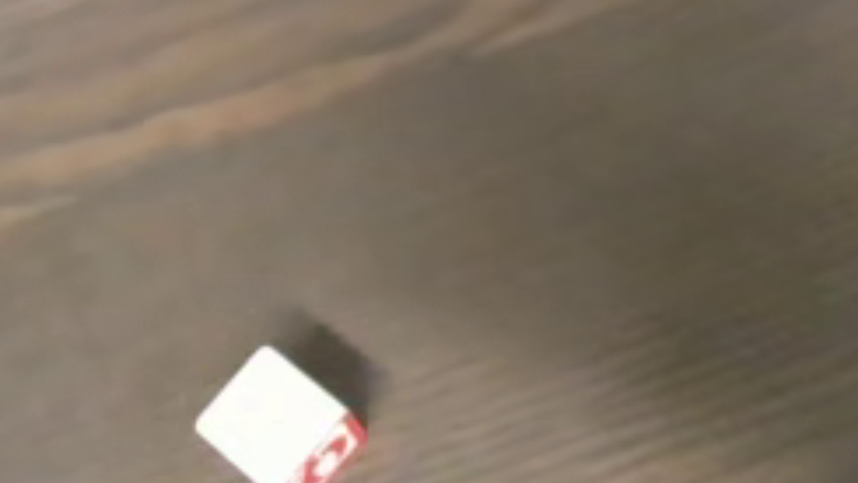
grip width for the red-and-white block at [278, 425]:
0.04m
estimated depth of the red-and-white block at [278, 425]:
0.30m
